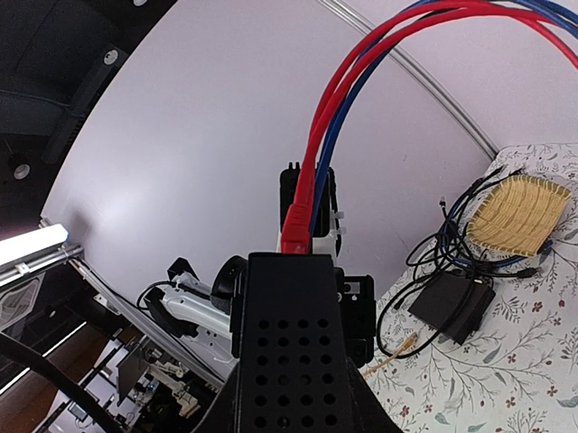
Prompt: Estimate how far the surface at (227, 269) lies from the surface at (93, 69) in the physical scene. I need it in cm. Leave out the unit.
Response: 282.8

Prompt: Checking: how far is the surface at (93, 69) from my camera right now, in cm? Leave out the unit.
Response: 212.9

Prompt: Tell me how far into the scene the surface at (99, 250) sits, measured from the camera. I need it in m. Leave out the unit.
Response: 0.794

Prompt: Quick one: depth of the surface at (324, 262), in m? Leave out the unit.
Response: 0.093

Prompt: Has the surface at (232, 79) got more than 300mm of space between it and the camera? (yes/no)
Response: yes

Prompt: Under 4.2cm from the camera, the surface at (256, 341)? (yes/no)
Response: no

